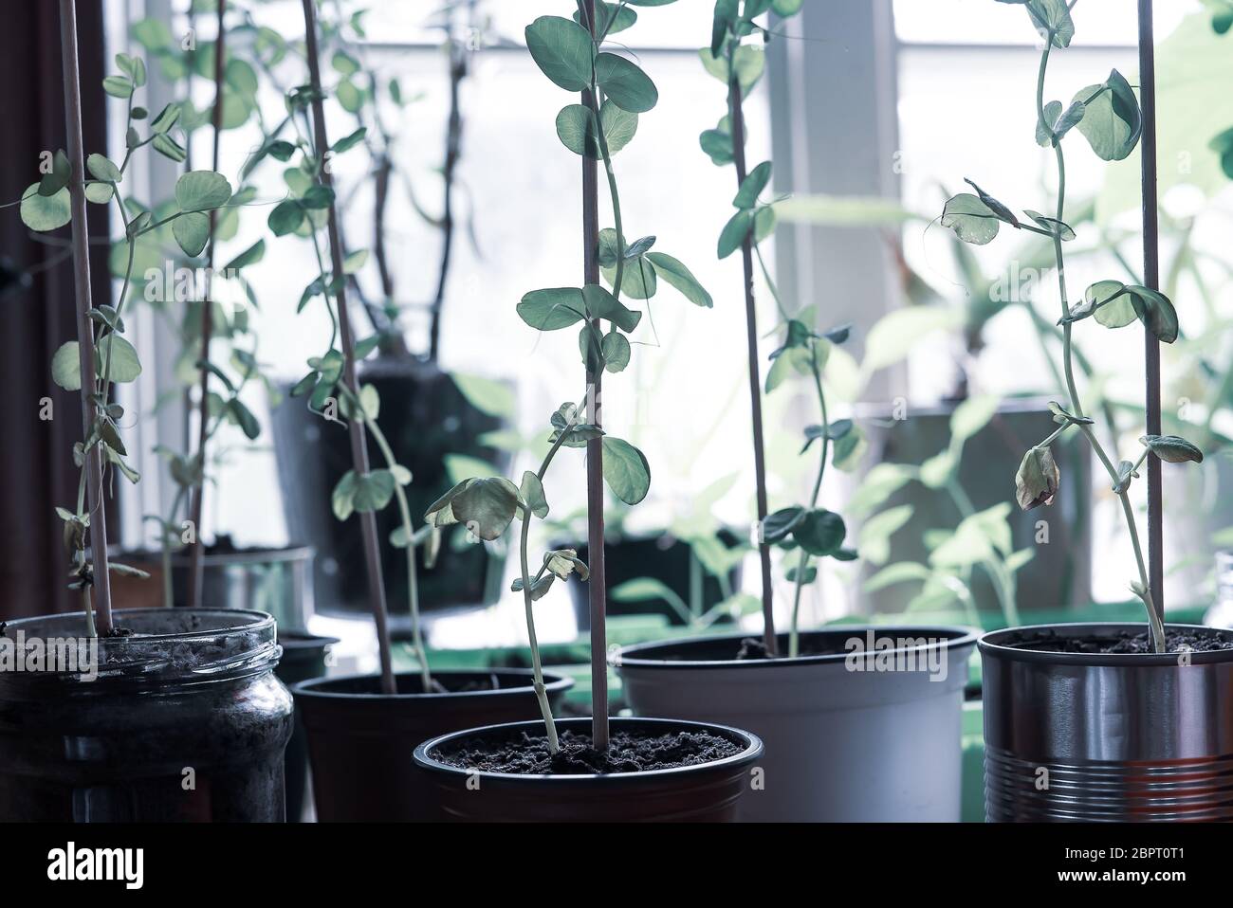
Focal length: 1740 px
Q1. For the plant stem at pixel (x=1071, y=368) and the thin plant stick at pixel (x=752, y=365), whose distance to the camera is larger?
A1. thin plant stick

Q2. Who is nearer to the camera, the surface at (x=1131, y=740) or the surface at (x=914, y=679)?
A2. surface at (x=1131, y=740)

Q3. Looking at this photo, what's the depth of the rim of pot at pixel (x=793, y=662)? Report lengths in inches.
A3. 20.8

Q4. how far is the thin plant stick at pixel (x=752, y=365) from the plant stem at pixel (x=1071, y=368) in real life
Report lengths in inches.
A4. 4.7

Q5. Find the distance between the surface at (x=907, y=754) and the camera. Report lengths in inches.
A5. 21.4

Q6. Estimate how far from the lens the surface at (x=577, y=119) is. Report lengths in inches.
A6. 18.6

